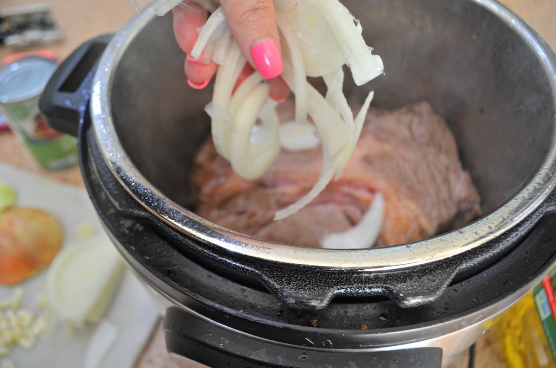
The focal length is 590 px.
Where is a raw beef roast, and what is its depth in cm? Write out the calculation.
Position in the image: (371, 169)
Edge pixels: (200, 200), (466, 173)
Apparent size = √((466 - 200)² + (200 - 173)²) = 267 px
Real size ≈ 19.0 cm
Distance = focal length × real size / apparent size = 590 × 19.0 / 267 = 42.0 cm
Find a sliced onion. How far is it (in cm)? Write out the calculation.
Position in the image: (359, 230)
Edge pixels: (326, 248), (384, 211)
Apparent size = √((384 - 326)² + (248 - 211)²) = 69 px
Real size ≈ 4.6 cm
Distance = focal length × real size / apparent size = 590 × 4.6 / 69 = 39.3 cm
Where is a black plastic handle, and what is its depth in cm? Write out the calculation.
Position in the image: (71, 87)
Edge pixels: (54, 128), (98, 36)
Apparent size = √((98 - 54)² + (128 - 36)²) = 102 px
Real size ≈ 6.0 cm
Distance = focal length × real size / apparent size = 590 × 6.0 / 102 = 34.7 cm
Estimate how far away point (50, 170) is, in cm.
51.7
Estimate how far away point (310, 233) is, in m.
0.398
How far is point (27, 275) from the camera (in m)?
0.457
